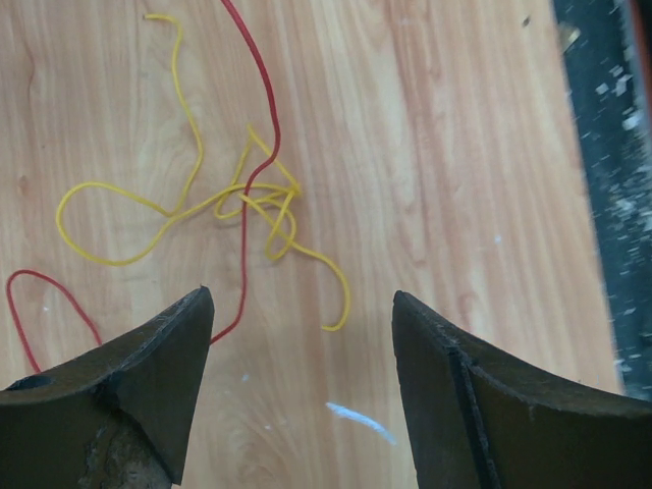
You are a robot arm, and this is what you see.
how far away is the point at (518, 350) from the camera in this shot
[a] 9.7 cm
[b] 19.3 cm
b
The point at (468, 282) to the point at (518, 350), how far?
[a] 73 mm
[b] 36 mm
b
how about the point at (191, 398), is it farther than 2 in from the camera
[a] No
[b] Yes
b
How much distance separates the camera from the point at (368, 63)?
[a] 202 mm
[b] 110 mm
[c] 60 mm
a
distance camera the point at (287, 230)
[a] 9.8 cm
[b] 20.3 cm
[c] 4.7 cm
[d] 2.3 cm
b
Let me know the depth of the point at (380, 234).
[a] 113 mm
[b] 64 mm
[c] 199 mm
c
